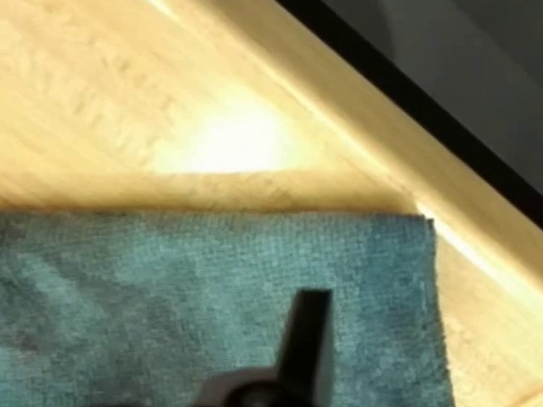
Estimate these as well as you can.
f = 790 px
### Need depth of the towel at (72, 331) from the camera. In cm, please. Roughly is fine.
That's 26 cm.

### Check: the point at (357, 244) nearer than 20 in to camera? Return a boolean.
True

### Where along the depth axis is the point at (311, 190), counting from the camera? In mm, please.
242 mm from the camera.

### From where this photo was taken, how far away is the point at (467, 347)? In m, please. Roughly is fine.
Maybe 0.26 m.

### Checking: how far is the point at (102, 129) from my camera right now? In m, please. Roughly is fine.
Around 0.25 m.

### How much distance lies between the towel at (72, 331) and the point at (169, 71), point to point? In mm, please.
That's roughly 87 mm.

